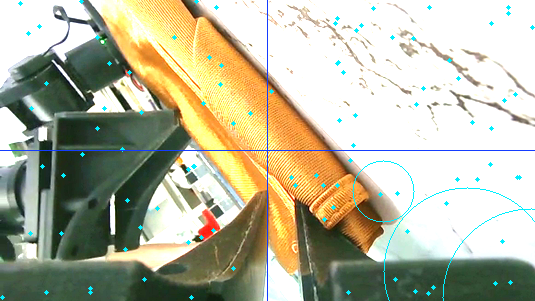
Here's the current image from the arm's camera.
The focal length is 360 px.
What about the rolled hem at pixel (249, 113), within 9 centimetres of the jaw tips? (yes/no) yes
